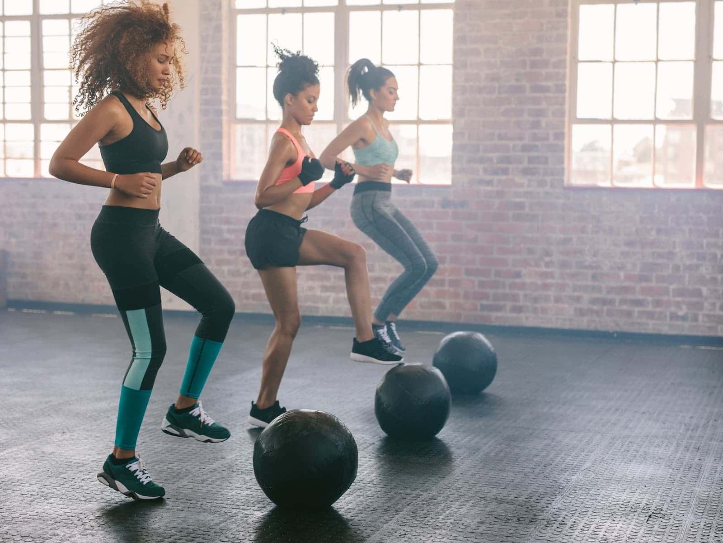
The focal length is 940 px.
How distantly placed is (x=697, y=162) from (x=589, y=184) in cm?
85

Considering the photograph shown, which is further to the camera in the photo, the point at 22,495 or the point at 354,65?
the point at 354,65

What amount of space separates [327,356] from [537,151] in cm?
261

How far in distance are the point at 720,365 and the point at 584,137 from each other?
2.29 metres

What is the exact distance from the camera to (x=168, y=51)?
10.8 feet

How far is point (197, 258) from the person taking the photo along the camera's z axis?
3457 mm

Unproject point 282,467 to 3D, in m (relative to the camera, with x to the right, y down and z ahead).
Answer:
(-0.26, 0.64, 3.08)

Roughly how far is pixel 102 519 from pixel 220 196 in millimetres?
5818

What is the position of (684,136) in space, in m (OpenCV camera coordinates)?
(2.59, -1.08, 7.52)

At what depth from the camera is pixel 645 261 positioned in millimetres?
7560

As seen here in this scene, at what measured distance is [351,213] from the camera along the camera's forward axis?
587cm

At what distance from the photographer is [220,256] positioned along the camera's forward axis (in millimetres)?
8651

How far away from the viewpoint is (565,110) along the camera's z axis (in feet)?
25.2

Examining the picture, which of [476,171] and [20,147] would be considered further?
[20,147]

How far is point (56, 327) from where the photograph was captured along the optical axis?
7990mm

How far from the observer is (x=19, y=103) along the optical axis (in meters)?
9.28

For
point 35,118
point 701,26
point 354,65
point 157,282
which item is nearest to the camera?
point 157,282

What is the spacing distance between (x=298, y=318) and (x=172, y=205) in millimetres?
4866

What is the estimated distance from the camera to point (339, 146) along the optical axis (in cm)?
555

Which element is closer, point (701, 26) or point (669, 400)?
point (669, 400)

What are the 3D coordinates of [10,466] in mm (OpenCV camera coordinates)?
(-1380, 764, 3674)

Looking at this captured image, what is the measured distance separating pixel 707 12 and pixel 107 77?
5668mm

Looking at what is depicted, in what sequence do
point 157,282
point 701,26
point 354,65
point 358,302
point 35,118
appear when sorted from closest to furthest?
point 157,282 < point 358,302 < point 354,65 < point 701,26 < point 35,118
